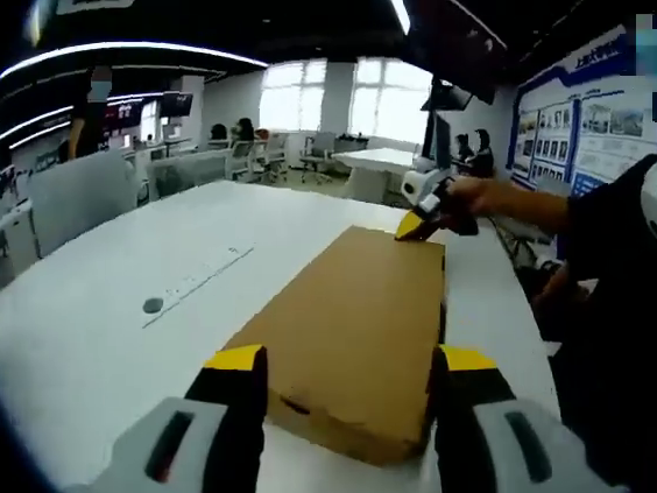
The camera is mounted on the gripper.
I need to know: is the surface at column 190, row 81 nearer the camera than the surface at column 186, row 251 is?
no
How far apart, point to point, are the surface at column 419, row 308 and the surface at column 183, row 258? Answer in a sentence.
The distance is about 451 millimetres.
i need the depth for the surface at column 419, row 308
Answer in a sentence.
It's 225 millimetres away.
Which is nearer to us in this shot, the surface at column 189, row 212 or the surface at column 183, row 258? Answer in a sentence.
The surface at column 183, row 258 is nearer.
